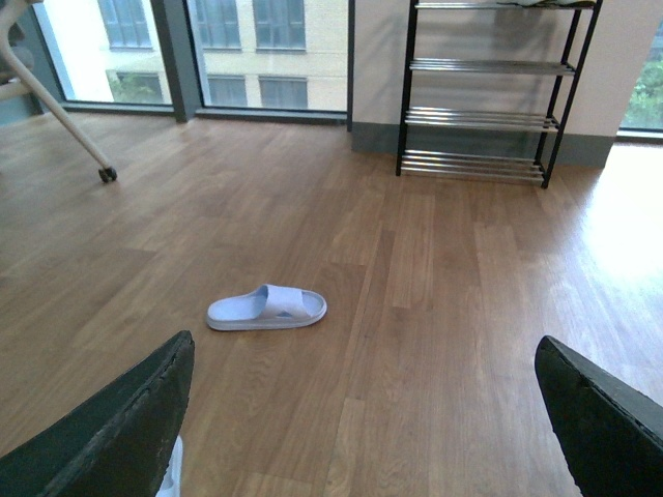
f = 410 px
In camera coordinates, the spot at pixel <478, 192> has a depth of 56.6 inches.
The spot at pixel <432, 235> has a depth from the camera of 46.2 inches.
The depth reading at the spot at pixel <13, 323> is 33.9 inches.
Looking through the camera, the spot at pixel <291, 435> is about 25.4 inches away.
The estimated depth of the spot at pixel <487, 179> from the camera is 60.4 inches.
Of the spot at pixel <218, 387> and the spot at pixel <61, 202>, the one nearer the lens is the spot at pixel <218, 387>.
